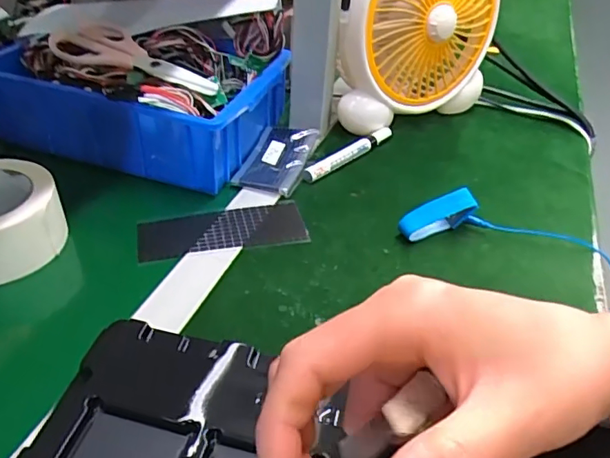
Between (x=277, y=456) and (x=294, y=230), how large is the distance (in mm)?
328

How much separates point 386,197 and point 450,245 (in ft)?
0.311

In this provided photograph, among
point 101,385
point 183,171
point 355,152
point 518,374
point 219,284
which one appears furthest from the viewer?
point 355,152

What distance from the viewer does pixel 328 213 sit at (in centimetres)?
50.8

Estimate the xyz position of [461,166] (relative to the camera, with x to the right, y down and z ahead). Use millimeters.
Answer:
(173, -69, 577)

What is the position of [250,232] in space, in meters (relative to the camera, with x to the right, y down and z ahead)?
(-0.049, 0.003, 0.472)

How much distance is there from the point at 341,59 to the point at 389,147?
11.3cm

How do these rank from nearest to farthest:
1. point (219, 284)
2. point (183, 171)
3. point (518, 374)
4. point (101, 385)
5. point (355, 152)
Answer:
point (518, 374) < point (101, 385) < point (219, 284) < point (183, 171) < point (355, 152)

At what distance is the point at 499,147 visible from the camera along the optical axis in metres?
0.617

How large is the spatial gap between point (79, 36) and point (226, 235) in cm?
28.0

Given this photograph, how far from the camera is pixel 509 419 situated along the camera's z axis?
0.503 ft

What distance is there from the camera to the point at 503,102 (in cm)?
71.0

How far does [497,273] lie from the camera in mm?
441

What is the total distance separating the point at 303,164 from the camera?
0.540m

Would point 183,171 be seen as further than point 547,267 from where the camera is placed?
Yes

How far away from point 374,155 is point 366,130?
0.049 metres

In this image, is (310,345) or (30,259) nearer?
(310,345)

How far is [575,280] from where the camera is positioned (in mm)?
446

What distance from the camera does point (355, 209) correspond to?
20.46 inches

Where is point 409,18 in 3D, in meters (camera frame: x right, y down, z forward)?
(0.111, -0.224, 0.558)

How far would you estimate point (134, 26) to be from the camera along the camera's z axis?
2.113ft

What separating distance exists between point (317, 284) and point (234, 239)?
0.088 metres
